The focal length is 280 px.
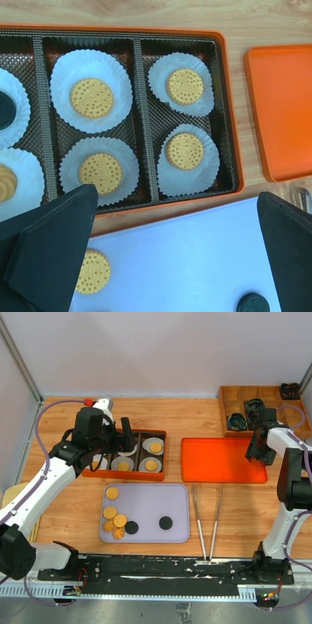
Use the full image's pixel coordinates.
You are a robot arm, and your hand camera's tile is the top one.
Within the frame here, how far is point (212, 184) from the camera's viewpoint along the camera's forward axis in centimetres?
35.4

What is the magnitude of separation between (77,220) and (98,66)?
9.92 inches

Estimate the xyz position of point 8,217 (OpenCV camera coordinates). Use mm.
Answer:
(-155, 65, 304)

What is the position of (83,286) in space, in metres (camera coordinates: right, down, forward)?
(-0.080, 0.146, 0.317)

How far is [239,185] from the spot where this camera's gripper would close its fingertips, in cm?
20.2

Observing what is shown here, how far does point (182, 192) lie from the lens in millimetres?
348

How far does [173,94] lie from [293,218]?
0.910 ft

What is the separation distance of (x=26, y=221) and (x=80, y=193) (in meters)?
0.036

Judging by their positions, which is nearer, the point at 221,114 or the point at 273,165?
the point at 221,114

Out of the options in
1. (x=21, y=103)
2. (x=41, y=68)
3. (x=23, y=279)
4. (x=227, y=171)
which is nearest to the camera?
(x=23, y=279)

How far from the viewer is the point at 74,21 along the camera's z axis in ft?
1.157

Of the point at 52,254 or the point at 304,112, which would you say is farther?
the point at 304,112

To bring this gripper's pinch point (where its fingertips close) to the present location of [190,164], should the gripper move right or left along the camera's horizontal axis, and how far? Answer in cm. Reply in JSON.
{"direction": "right", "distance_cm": 3.4}

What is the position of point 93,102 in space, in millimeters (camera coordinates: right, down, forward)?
(-72, -62, 334)

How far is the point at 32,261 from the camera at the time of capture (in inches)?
3.50

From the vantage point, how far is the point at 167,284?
1.141 feet

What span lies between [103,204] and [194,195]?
10.4cm

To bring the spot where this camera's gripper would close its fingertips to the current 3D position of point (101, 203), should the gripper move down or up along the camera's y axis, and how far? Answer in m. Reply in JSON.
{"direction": "down", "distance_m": 0.033}

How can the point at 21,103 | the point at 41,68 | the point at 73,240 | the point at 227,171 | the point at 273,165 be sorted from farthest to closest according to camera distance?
the point at 273,165 > the point at 227,171 > the point at 21,103 > the point at 41,68 > the point at 73,240

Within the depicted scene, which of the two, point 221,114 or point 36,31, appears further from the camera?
point 221,114

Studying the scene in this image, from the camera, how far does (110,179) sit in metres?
0.329

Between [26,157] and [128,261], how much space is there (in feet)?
0.546

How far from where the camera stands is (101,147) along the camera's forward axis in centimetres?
32.8

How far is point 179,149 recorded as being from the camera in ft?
1.156

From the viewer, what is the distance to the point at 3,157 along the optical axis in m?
0.306

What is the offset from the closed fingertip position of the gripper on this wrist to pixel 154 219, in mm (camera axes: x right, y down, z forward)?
(-12, 60, 206)

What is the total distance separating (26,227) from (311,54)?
1.610 ft
